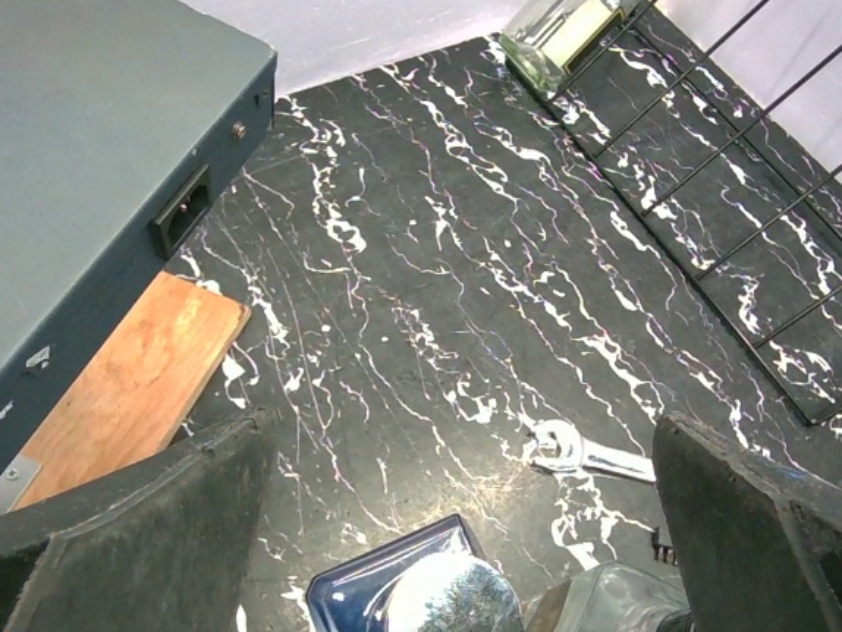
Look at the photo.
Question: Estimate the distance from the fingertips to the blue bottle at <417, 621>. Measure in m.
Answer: 0.05

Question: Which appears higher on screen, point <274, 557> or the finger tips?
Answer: the finger tips

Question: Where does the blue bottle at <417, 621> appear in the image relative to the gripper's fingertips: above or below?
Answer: below

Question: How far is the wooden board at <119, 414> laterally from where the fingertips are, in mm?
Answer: left by 250

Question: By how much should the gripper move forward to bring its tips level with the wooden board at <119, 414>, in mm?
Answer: 169

